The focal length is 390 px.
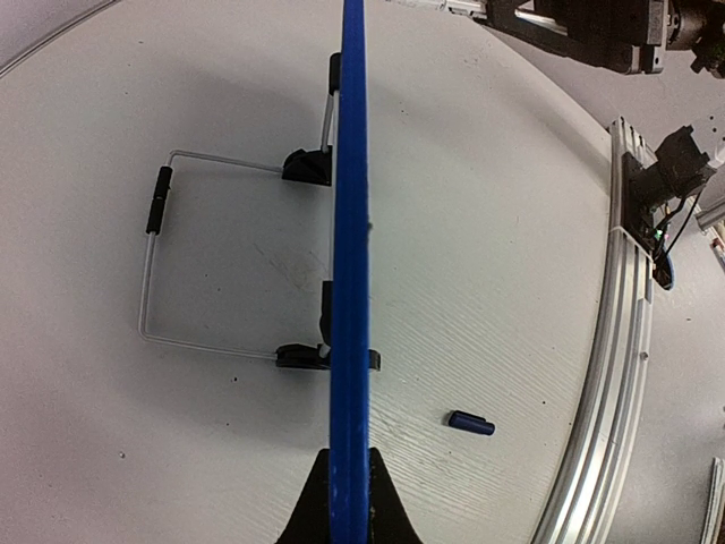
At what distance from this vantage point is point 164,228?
0.273 m

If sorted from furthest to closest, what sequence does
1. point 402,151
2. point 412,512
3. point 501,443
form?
point 402,151 → point 501,443 → point 412,512

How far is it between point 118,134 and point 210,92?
0.099 m

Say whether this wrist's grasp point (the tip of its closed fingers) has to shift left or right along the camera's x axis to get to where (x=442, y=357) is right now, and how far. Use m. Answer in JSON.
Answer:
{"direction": "right", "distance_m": 0.073}

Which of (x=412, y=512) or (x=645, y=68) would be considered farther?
(x=412, y=512)

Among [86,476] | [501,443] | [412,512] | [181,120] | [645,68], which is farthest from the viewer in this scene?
[181,120]

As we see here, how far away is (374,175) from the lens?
0.354 meters

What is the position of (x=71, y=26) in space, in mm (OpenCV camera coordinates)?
(-338, -286, 316)

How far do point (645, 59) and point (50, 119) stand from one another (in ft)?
1.539

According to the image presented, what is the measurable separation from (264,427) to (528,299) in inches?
10.78

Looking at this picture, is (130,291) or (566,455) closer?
(130,291)

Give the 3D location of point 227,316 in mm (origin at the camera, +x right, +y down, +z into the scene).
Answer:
(-90, 37, 265)

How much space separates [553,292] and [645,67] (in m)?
0.264

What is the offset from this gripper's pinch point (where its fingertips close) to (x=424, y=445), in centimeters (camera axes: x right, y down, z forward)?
(5.5, 8.7, 17.8)

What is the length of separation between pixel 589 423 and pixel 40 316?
1.627 feet

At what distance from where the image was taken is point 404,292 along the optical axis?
31.7 cm

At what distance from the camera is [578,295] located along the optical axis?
0.388 meters

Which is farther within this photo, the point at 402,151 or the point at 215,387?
the point at 402,151

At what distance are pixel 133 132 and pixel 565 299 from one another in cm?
46.5

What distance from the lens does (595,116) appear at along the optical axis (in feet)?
2.011

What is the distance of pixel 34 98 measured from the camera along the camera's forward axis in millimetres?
270

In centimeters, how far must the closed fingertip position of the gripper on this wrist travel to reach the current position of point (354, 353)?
5.3

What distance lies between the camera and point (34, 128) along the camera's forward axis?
10.28 inches

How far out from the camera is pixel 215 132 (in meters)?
0.319

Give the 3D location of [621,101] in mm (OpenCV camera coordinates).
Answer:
(508, -309, 562)

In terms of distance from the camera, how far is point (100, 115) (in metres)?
0.288

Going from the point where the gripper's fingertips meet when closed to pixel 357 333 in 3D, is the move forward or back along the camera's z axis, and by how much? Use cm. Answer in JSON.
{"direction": "back", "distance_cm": 3.5}
